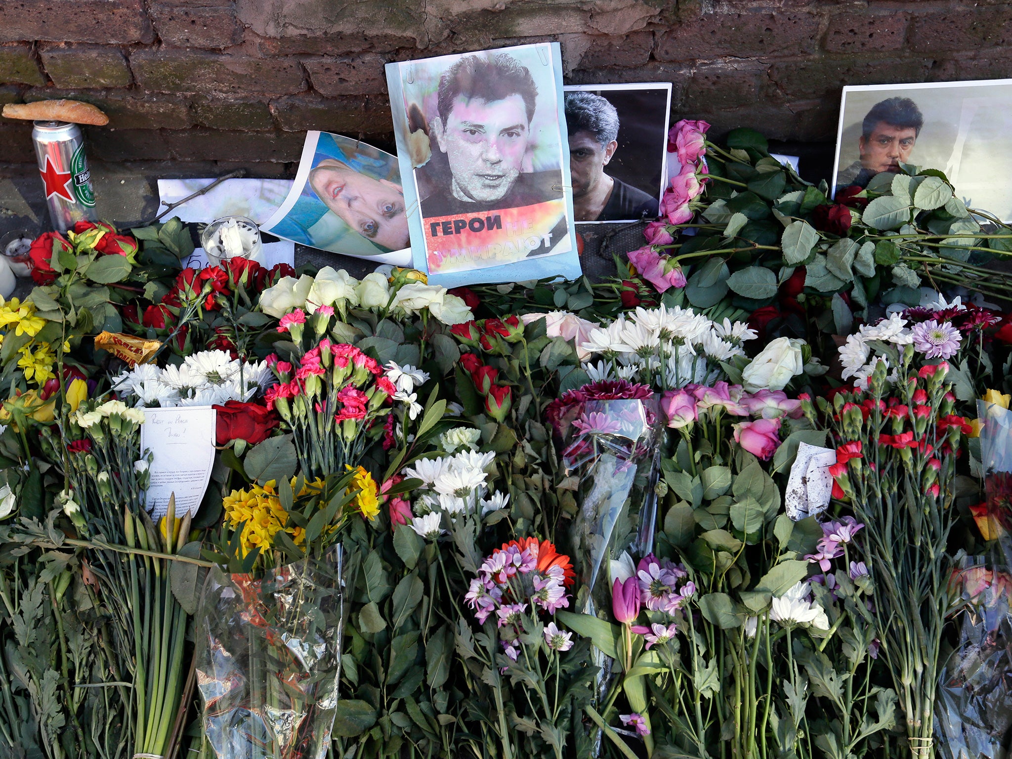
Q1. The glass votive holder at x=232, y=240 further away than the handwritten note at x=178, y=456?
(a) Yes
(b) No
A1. a

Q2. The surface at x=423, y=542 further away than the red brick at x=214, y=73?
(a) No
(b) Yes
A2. a

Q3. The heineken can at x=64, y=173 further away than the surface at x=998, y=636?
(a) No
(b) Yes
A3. b

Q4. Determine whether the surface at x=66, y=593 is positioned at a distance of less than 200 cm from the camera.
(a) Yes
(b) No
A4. a

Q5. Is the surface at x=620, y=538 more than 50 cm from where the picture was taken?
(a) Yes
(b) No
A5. a

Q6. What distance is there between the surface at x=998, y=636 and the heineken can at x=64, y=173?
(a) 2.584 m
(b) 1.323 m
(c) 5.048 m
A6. b

